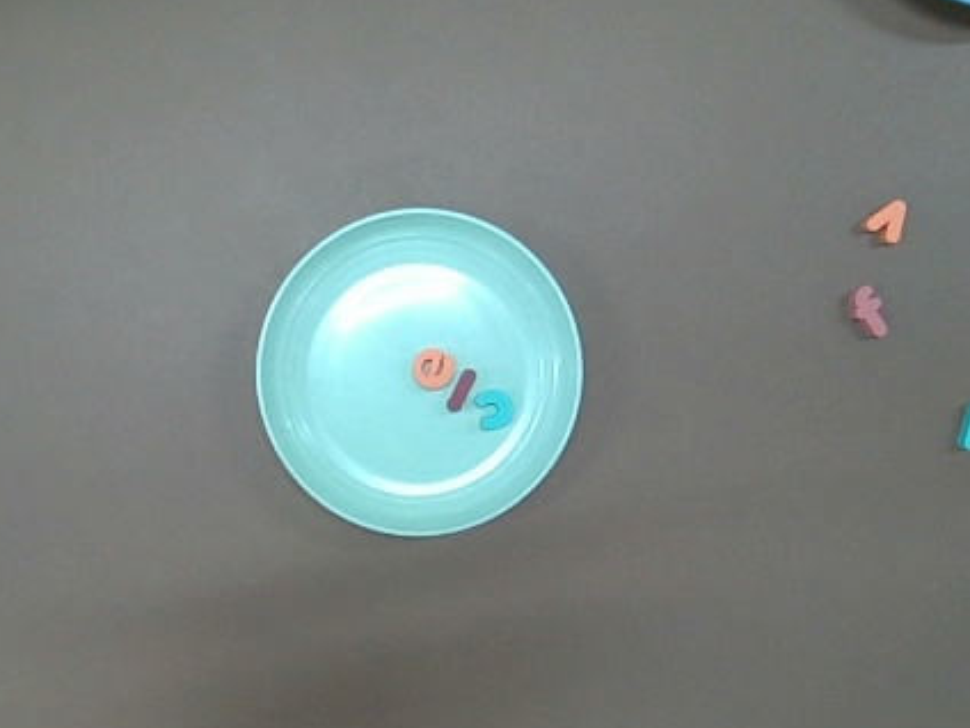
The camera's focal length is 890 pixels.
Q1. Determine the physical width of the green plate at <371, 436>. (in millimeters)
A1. 198 mm

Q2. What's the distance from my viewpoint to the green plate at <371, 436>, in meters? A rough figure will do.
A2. 0.56 m

